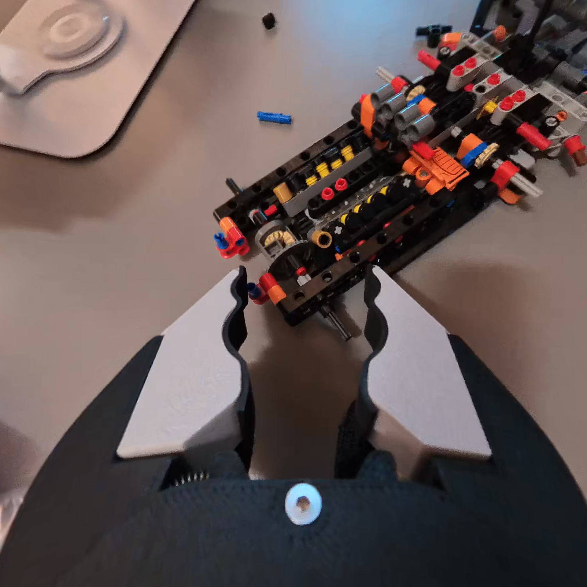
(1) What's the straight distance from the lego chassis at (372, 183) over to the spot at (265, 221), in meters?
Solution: Around 0.060 m
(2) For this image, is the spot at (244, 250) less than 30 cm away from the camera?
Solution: Yes
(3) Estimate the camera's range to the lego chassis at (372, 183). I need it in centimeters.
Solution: Around 15.6 cm
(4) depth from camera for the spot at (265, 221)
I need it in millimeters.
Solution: Around 160 mm
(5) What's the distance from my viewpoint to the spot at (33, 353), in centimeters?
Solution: Around 17.8 cm
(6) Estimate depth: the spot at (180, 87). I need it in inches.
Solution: Around 9.2 in
